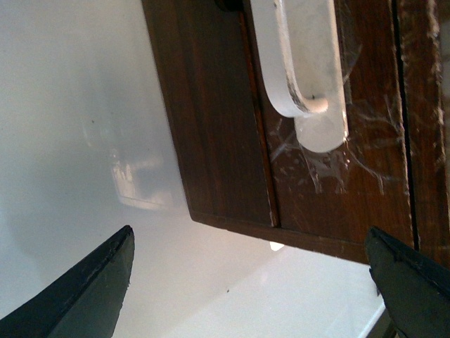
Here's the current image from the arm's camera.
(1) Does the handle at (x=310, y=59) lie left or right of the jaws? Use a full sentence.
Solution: With respect to the fingers, the handle at (x=310, y=59) is located on the right.
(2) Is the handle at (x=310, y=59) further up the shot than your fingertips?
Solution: Yes.
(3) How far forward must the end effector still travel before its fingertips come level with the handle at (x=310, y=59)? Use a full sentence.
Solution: Only counting the approach direction, the handle at (x=310, y=59) is forward of the fingertip plane by 7.4 cm.
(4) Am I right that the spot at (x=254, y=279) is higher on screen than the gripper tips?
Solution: No.
